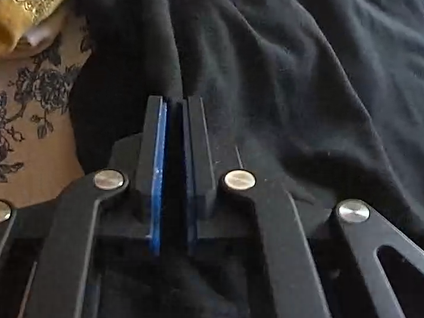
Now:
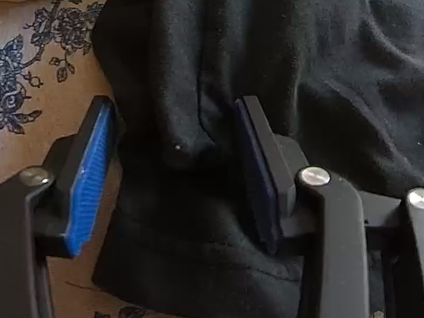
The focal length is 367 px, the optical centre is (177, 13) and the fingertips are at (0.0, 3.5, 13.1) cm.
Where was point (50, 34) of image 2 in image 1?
[31, 93]
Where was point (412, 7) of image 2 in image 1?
[371, 68]
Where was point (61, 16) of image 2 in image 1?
[42, 76]
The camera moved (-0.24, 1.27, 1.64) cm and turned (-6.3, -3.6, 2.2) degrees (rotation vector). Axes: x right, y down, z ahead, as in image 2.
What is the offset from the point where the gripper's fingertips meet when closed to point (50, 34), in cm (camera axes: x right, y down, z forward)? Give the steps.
In image 1: (31, 93)
Lens distortion: too large to triangulate
Estimated depth ≈ 14.8 cm
Right of the camera ≈ -5.3 cm
Down from the camera ≈ 0.9 cm
From the fingertips = (right, down, depth) - fingertips = (-5.3, 0.9, 14.8) - (0.0, 3.5, 13.1) = (-5.3, -2.6, 1.7) cm
Would closing now pinch that exact spot? no
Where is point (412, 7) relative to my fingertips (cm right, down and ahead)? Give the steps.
In image 1: (371, 68)
Lens distortion: too large to triangulate
Estimated depth ≈ 15.7 cm
Right of the camera ≈ 11.8 cm
Down from the camera ≈ -0.3 cm
From the fingertips = (right, down, depth) - fingertips = (11.8, -0.3, 15.7) - (0.0, 3.5, 13.1) = (11.8, -3.8, 2.6) cm
Would closing now pinch that exact spot? no
